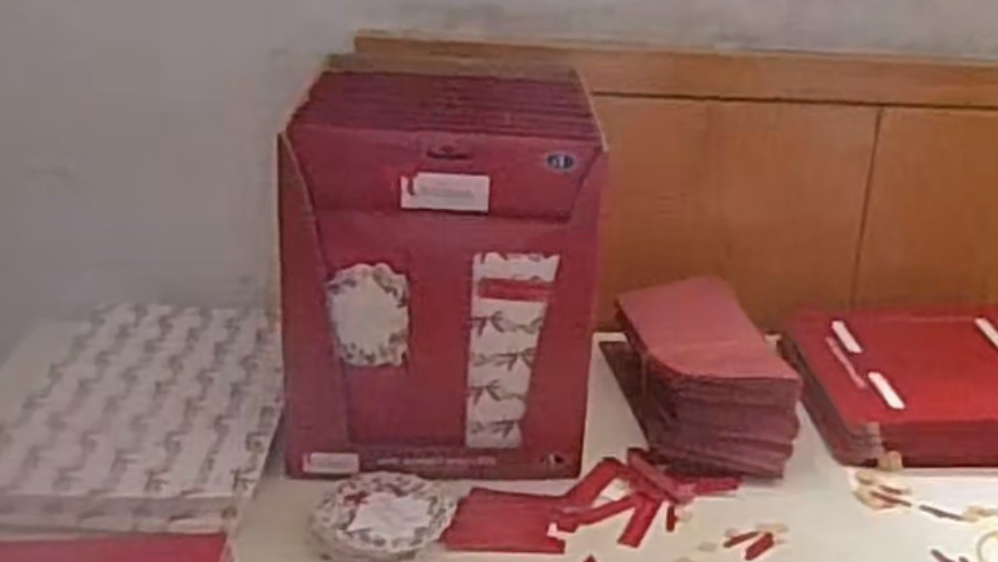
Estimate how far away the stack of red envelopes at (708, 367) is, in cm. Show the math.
Edge pixels: (708, 278), (708, 472)
Real span: about 15.4 cm
Apparent span = 472 - 278 = 194 px
Focal length: about 1060 px
Distance from the camera = focal length * real span / apparent span = 1060 * 15.4 / 194 = 84.1 cm
